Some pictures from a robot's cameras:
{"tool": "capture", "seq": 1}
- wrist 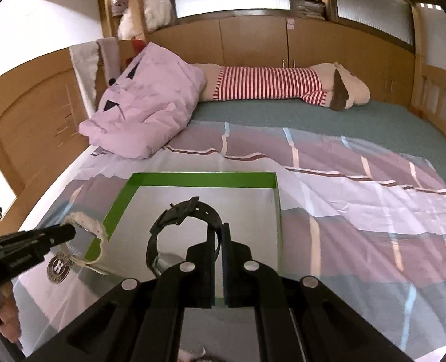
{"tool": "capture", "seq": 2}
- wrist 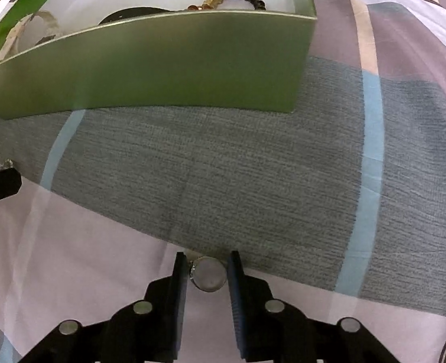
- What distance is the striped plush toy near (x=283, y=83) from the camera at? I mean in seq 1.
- The camera sees the striped plush toy near (x=283, y=83) at a depth of 31.0 inches.
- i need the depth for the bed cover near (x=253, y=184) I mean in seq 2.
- The camera is separated from the bed cover near (x=253, y=184) by 5.3 inches.
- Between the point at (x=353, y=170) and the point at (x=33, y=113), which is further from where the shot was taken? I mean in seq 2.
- Of the point at (x=33, y=113) and the point at (x=353, y=170), the one with the larger depth is the point at (x=33, y=113).
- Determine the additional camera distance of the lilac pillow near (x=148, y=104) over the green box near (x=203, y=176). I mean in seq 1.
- The lilac pillow near (x=148, y=104) is more remote from the camera than the green box near (x=203, y=176) by 8.5 inches.
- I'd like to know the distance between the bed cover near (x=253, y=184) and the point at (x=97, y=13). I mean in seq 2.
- The segment joining the bed cover near (x=253, y=184) and the point at (x=97, y=13) has a length of 10.2 inches.
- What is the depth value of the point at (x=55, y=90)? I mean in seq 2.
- Looking through the camera, the point at (x=55, y=90) is about 5.3 inches away.
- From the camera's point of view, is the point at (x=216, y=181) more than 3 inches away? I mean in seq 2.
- yep
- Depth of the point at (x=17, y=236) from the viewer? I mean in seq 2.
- By my estimate, the point at (x=17, y=236) is 5.4 inches from the camera.
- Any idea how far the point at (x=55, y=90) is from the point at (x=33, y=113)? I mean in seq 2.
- distance from the point at (x=55, y=90) to the point at (x=33, y=113) is roughly 2.3 inches
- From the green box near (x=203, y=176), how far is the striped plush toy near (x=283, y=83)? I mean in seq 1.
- The real-world distance between the green box near (x=203, y=176) and the striped plush toy near (x=283, y=83) is approximately 28.4 inches.
